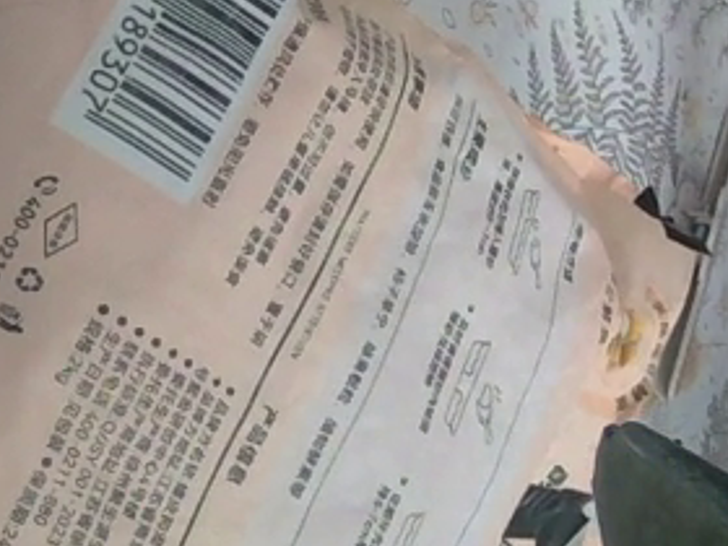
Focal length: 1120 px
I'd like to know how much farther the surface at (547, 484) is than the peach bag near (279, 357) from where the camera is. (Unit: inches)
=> 3.6
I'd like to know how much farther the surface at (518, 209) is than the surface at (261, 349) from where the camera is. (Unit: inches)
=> 2.1
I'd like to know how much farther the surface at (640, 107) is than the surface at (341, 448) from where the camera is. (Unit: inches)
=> 10.1
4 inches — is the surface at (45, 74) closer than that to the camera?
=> no
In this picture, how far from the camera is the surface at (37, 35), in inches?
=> 8.3
